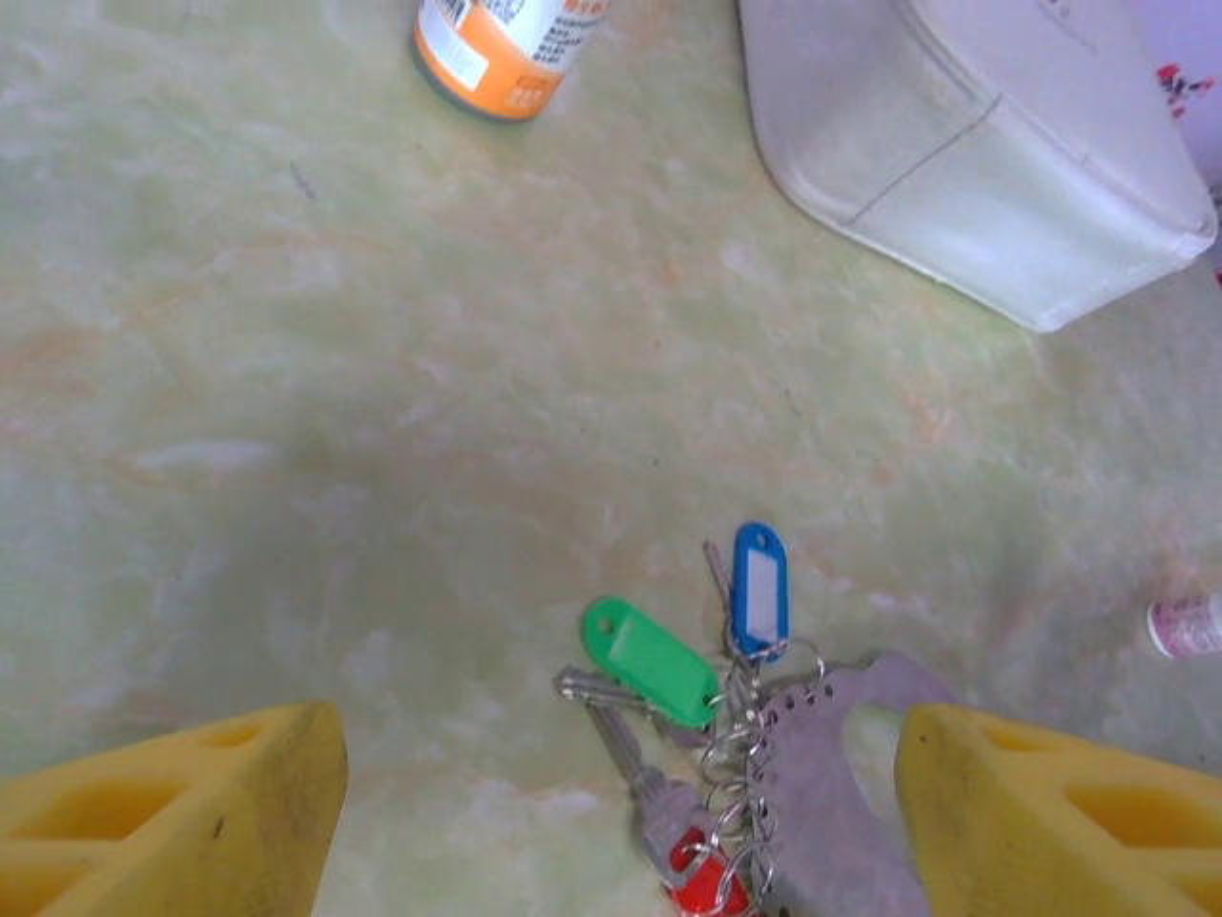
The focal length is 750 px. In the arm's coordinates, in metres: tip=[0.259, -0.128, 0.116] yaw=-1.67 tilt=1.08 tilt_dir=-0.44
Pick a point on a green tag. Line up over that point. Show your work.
Green tag: at (650, 660)
Going straight down, the gripper lands at: (379, 754)
Error right in the image ≈ 0.072 m
Error up in the image ≈ 0.031 m
Image right, in the arm's axes = (cos(yaw), sin(yaw)) = (cos(-1.67), sin(-1.67)) = (-0.099, -0.995)
Image up, in the arm's axes = (-sin(yaw), cos(yaw)) = (0.995, -0.099)
Move = error right × image right + error up × image up = 0.072 × (-0.099, -0.995) + 0.031 × (0.995, -0.099) = (0.024, -0.075) m
New position = tip + move = (0.259, -0.128) + (0.024, -0.075) = (0.283, -0.203) m
Distance to move = √(0.024² + (-0.075)²) = 0.079 m
Lined up before the move (within 0.02 m)? 0.079 ≥ 0.02, so no
